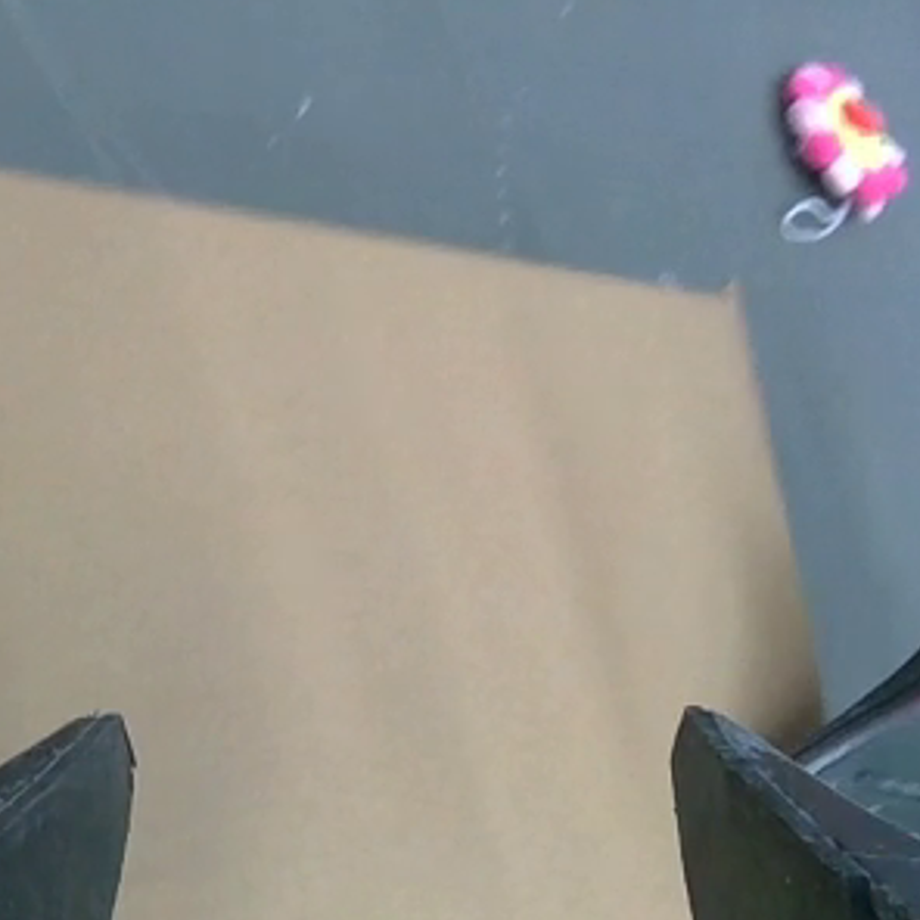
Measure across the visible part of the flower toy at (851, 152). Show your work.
Physical size: about 6.9 cm
Edge pixels: (793, 72), (888, 203)
Size in pixels = sqrt((888 - 793)^2 + (203 - 72)^2) = 162 px
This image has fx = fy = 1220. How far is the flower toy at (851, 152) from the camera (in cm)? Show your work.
Distance from the camera = focal length * physical size / size in pixels = 1220 * 6.9 / 162 = 52.0 cm
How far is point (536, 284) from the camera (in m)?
0.301
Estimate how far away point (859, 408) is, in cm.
51.1
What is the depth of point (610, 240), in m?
0.428
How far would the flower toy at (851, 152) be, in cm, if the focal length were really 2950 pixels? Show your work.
Distance from the camera = focal length * physical size / size in pixels = 2950 * 6.9 / 162 = 125.6 cm
